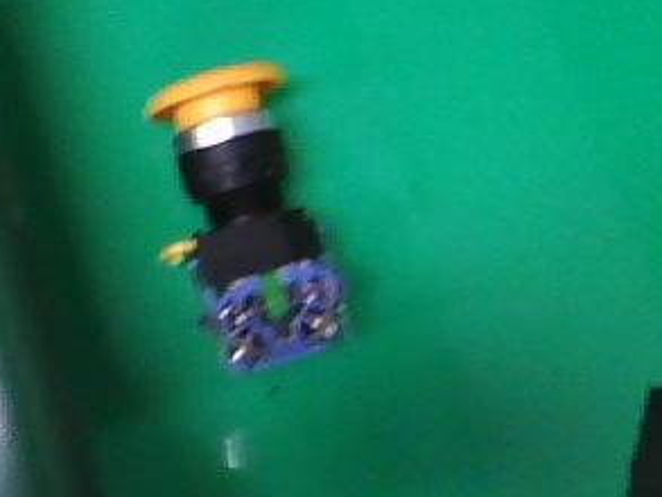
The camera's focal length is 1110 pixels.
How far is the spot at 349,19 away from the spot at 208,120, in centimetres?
Best guess: 6.9 centimetres.
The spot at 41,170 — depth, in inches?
Close to 12.0 inches.
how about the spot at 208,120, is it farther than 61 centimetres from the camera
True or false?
False.
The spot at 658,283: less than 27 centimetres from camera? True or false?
False.
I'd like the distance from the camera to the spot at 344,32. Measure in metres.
Approximately 0.330 metres.
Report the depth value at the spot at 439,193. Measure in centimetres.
About 32.8 centimetres.
